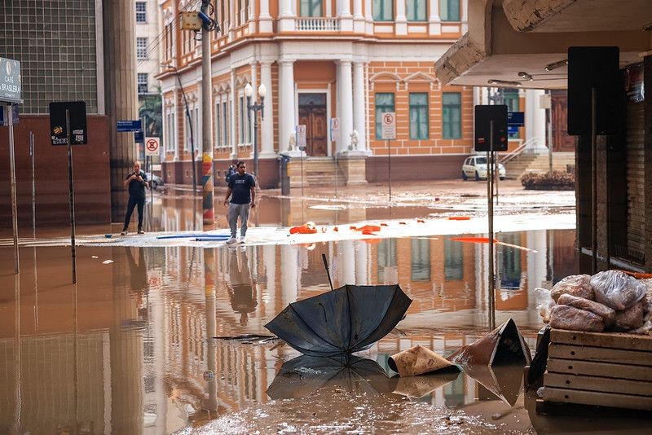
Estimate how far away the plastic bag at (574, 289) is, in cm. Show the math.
Edge pixels: (550, 291), (592, 288)
Physical span ≈ 31.5 cm
Span in pixels = √((592 - 550)² + (291 - 288)²) = 42 px
Focal length ≈ 1150 px
Depth = focal length · physical span / span in pixels = 1150 · 31.5 / 42 = 862.5 cm
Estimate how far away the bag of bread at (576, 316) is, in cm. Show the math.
Edge pixels: (549, 317), (604, 322)
Physical span ≈ 39.5 cm
Span in pixels = √((604 - 549)² + (322 - 317)²) = 55 px
Depth = focal length · physical span / span in pixels = 1150 · 39.5 / 55 = 825.9 cm
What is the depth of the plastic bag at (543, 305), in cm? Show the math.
Edge pixels: (541, 287), (546, 323)
Physical span ≈ 30.8 cm
Span in pixels = √((546 - 541)² + (323 - 287)²) = 36 px
Depth = focal length · physical span / span in pixels = 1150 · 30.8 / 36 = 983.9 cm
